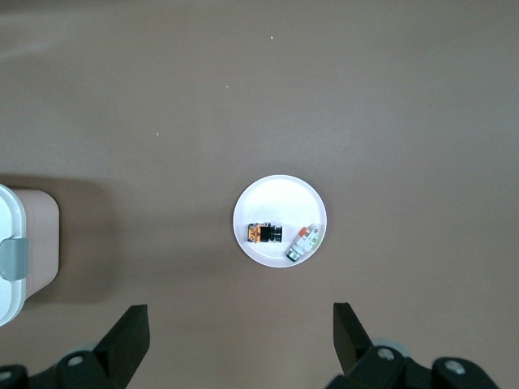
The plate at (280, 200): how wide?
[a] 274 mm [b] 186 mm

b

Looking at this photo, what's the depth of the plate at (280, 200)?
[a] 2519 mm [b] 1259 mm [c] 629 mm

c

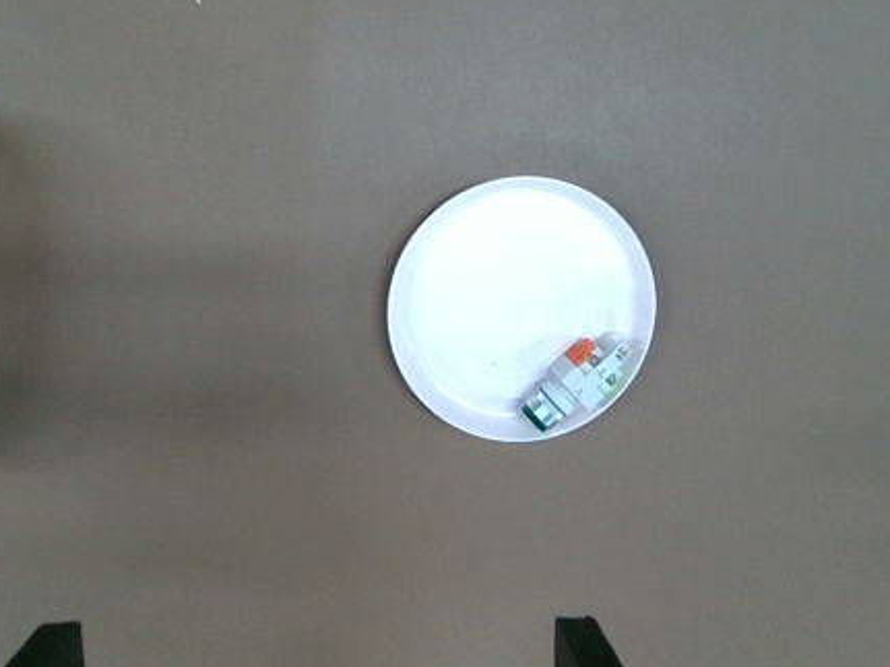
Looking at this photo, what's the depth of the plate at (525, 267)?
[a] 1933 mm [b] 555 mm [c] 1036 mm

b

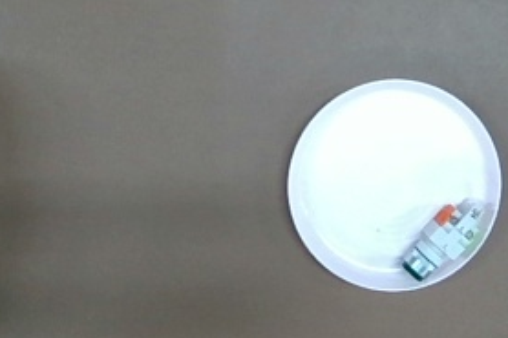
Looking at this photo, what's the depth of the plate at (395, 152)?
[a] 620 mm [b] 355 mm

a

